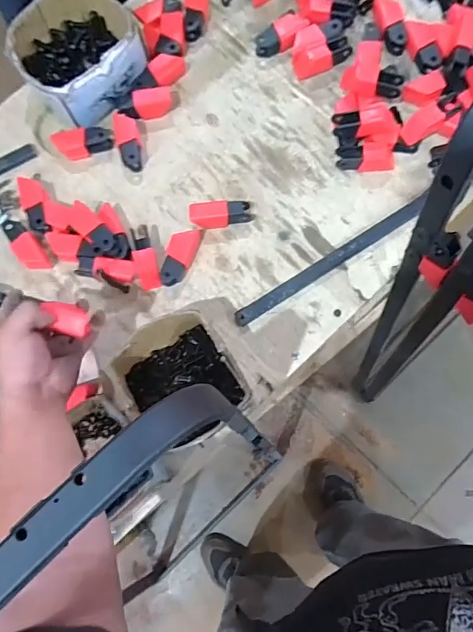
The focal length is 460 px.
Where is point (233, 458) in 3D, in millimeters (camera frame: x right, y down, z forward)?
(-9, 409, 1277)

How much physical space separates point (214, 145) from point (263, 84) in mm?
131

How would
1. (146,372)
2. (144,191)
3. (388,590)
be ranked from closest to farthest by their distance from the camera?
(388,590), (146,372), (144,191)

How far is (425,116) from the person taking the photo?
2.189 ft

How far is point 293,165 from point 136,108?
0.826 ft

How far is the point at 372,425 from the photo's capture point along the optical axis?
131.0 cm

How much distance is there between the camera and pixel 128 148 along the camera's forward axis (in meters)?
0.715

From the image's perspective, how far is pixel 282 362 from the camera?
631 millimetres

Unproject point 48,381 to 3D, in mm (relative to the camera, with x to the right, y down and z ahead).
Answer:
(-196, 70, 480)

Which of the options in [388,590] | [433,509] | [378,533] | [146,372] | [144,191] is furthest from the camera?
[433,509]

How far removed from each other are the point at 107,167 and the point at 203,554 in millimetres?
1016

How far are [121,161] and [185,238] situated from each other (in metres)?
0.169

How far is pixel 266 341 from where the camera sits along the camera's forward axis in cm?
63.6

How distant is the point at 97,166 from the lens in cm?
73.0

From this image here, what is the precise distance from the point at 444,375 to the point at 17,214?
1.200 meters

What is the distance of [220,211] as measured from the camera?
0.659 metres

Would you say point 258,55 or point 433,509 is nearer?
point 258,55

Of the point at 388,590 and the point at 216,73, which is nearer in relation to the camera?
the point at 388,590

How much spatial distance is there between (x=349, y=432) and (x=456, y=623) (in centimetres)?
107.5

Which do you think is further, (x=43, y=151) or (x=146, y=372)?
(x=43, y=151)

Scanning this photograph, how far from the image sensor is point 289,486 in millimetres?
1258

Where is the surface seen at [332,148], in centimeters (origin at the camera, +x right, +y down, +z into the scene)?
(14.6, -24.8, 71.9)

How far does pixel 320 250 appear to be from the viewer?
0.671 meters
